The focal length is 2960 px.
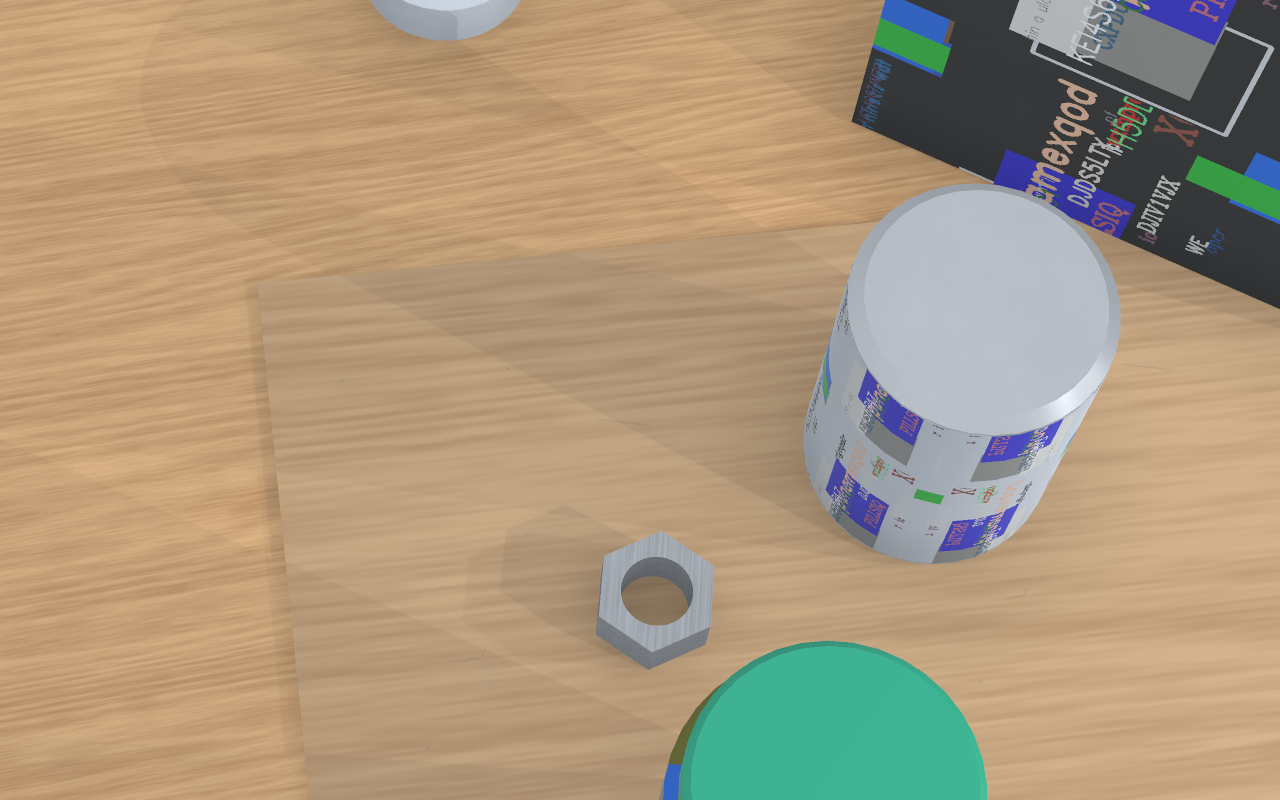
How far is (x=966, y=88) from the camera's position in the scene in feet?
2.898

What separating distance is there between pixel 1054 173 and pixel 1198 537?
11.9 centimetres

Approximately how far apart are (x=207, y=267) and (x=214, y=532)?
86 millimetres

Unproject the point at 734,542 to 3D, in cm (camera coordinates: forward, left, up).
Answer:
(87.4, -2.8, -4.2)

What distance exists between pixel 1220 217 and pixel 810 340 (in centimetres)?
12.8

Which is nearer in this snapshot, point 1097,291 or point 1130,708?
point 1097,291

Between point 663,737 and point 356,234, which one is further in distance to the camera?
point 356,234

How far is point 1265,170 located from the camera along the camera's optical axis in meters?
0.851

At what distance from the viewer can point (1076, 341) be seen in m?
0.785

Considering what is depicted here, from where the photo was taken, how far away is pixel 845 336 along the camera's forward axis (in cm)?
79.5

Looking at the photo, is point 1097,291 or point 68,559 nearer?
point 1097,291

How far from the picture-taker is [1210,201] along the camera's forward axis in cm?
87.8

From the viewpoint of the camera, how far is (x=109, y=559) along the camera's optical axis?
862mm

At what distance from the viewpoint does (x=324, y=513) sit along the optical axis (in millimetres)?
869

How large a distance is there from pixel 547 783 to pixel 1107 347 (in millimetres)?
203

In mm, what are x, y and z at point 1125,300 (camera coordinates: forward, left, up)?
(913, -150, 31)

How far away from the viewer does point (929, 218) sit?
796 millimetres
